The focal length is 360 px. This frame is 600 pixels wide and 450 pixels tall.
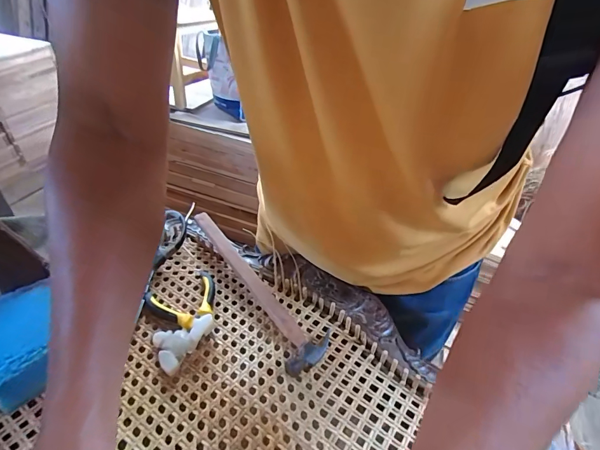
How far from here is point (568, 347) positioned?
21.3 centimetres

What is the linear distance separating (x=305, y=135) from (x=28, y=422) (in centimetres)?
33.9

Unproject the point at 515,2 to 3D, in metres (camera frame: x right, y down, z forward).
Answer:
(0.102, -0.105, 0.172)

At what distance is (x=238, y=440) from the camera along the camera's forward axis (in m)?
0.33

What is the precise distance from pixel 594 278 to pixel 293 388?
27.6cm

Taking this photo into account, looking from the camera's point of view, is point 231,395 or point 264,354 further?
point 264,354

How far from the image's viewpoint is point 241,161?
1.43 metres

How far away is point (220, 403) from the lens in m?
0.35

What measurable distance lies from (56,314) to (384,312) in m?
0.35

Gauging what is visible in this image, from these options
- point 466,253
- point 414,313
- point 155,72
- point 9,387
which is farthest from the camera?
point 414,313

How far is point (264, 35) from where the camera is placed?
0.22 meters

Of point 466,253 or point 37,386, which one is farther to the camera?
point 466,253

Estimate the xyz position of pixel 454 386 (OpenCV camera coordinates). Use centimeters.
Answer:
(9.9, 10.4, 23.4)

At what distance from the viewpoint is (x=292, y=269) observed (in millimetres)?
508

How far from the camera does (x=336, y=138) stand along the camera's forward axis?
27.0cm

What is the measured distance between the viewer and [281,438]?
0.33 m

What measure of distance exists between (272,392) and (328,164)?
235mm

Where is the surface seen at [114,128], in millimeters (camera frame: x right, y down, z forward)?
(-136, -71, 267)

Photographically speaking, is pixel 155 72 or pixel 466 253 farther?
pixel 466 253

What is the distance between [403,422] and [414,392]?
3.7 centimetres

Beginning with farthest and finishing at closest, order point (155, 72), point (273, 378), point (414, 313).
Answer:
point (414, 313), point (273, 378), point (155, 72)

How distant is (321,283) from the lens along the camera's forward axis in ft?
1.62

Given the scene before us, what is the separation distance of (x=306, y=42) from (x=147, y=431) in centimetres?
34.0
